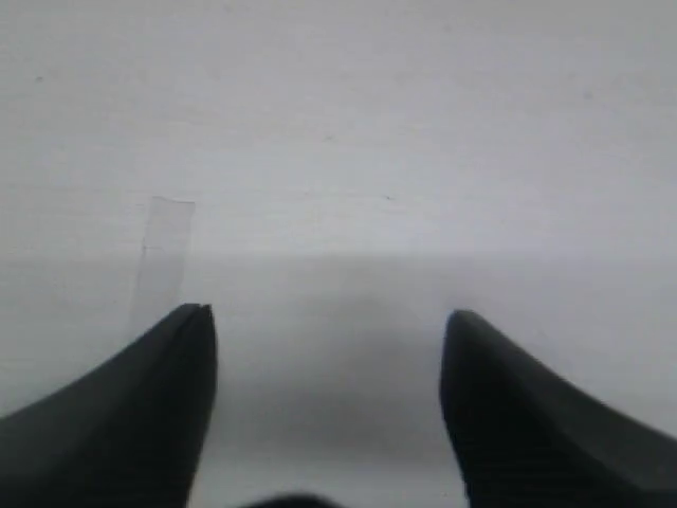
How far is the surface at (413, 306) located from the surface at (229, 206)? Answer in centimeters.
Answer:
roughly 9.5 cm
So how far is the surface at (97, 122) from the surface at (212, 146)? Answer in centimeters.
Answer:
Looks like 5.7 cm.
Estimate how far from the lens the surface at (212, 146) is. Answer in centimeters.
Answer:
24.3 cm, roughly.
